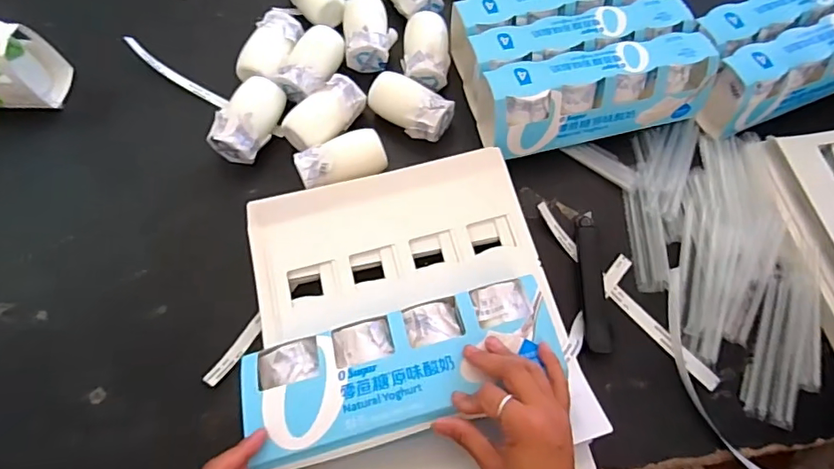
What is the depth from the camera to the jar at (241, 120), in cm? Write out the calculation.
Opposite edges: (274, 81), (221, 156)
Actual span parallel to the image plane ≈ 10.9 cm
Apparent span = √((274 − 221)² + (156 − 81)²) = 92 px
Focal length ≈ 520 px
Depth = focal length × actual span / apparent span = 520 × 10.9 / 92 = 61.6 cm
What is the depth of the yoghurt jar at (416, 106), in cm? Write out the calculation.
Opposite edges: (371, 86), (448, 128)
Actual span parallel to the image plane ≈ 10.7 cm
Apparent span = √((448 − 371)² + (128 − 86)²) = 88 px
Depth = focal length × actual span / apparent span = 520 × 10.7 / 88 = 63.2 cm
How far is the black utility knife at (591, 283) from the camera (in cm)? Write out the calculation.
Opposite edges: (586, 213), (598, 354)
Actual span parallel to the image plane ≈ 15.4 cm
Apparent span = √((598 − 586)² + (354 − 213)²) = 142 px
Depth = focal length × actual span / apparent span = 520 × 15.4 / 142 = 56.4 cm
